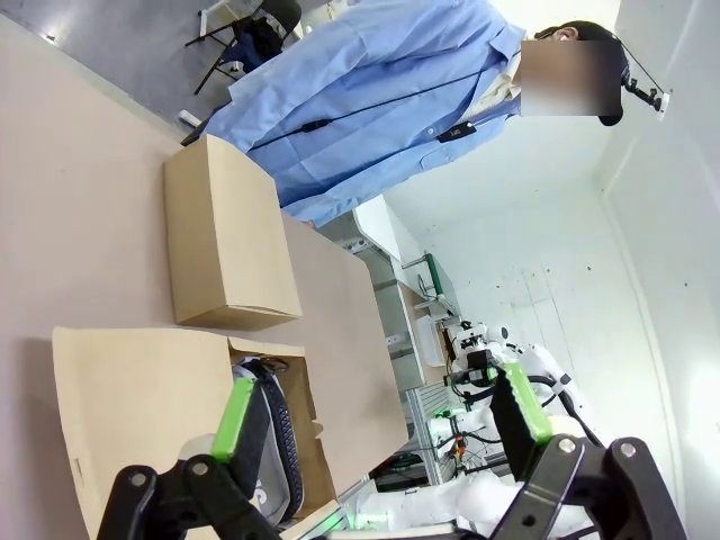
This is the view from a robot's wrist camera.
viewer distance to the surface at <572, 255>: 3.19 meters
distance the surface at <527, 147> to the surface at <302, 285>: 2.65 meters
the surface at <174, 168> depth from viewpoint: 0.51 meters
camera depth of the surface at <302, 285>: 0.84 meters
the surface at <222, 45> camera distance: 2.29 meters
distant one of the surface at <693, 290>, the surface at <527, 147>: the surface at <527, 147>
the surface at <685, 453> z-depth: 2.28 meters
